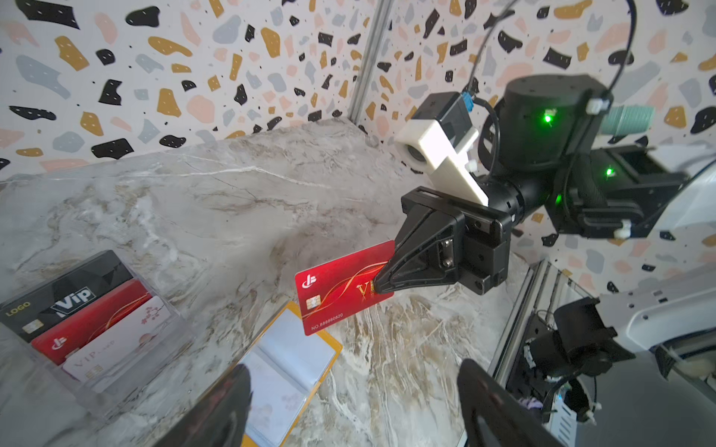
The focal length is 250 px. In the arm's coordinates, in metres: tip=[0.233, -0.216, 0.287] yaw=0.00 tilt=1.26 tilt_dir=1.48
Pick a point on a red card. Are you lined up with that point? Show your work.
Red card: pixel (334, 287)
Spot straight below the gripper: below the picture
Offset right in the picture ≈ 0.006 m
Offset up in the picture ≈ 0.080 m
Picture right, in the arm's axes = (cos(yaw), sin(yaw)) = (cos(0.00), sin(0.00)) = (1.000, 0.000)
Picture up, in the arm's axes = (-sin(yaw), cos(yaw)) = (0.000, 1.000)
Move = offset right · picture right + offset up · picture up = 0.006 · (1.000, 0.000) + 0.080 · (0.000, 1.000) = (0.006, 0.080) m
Goal = tip + move = (0.233, -0.216) + (0.006, 0.080) = (0.239, -0.136) m
Distance to move = √(0.006² + 0.080²) = 0.080 m
Lined up (within 0.02 m)? 0.080 ≥ 0.02, so no
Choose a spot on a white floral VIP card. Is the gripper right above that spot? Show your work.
White floral VIP card: pixel (103, 352)
Spot straight below the gripper: below the picture
Offset right in the picture ≈ -0.196 m
Offset up in the picture ≈ 0.074 m
Picture right, in the arm's axes = (cos(yaw), sin(yaw)) = (cos(0.00), sin(0.00)) = (1.000, 0.000)
Picture up, in the arm's axes = (-sin(yaw), cos(yaw)) = (0.000, 1.000)
Move = offset right · picture right + offset up · picture up = -0.196 · (1.000, 0.000) + 0.074 · (0.000, 1.000) = (-0.196, 0.074) m
Goal = tip + move = (0.233, -0.216) + (-0.196, 0.074) = (0.037, -0.142) m
Distance to move = √((-0.196)² + 0.074²) = 0.210 m
Lined up (within 0.02 m)? 0.210 ≥ 0.02, so no
